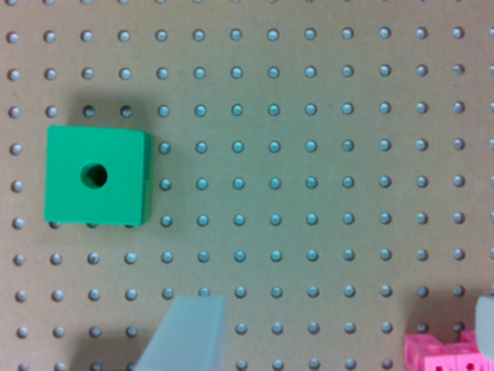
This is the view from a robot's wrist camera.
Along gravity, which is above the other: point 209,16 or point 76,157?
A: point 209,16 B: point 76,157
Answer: B
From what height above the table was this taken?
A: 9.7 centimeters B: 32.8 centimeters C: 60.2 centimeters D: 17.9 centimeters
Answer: B
